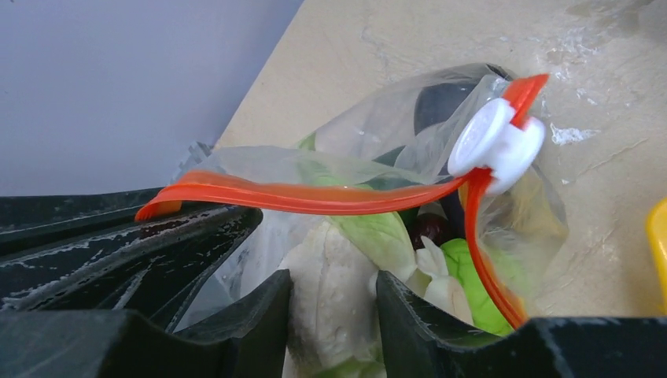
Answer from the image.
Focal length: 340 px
Question: Determine whether the spot at (x=532, y=231) or the spot at (x=387, y=84) is closer to the camera.
Answer: The spot at (x=532, y=231) is closer.

Question: Determine whether the spot at (x=388, y=266) or the spot at (x=136, y=20) is closer to the camera.
Answer: The spot at (x=388, y=266) is closer.

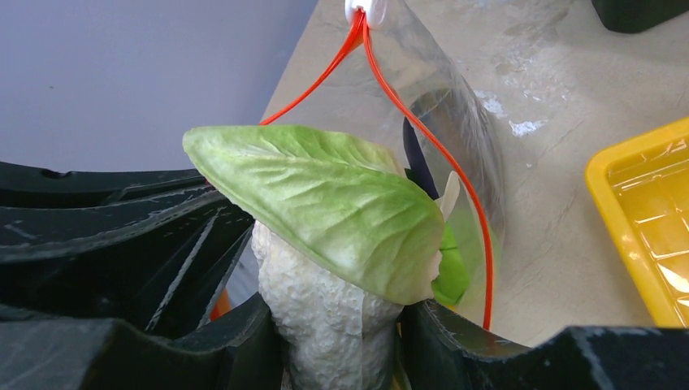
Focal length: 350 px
Question: Determine whether the spot at (x=197, y=149) or the spot at (x=589, y=145) is closer to the camera.
Answer: The spot at (x=197, y=149) is closer.

Question: Determine whether the spot at (x=606, y=244) or the spot at (x=398, y=193) is closer to the camera.
Answer: The spot at (x=398, y=193) is closer.

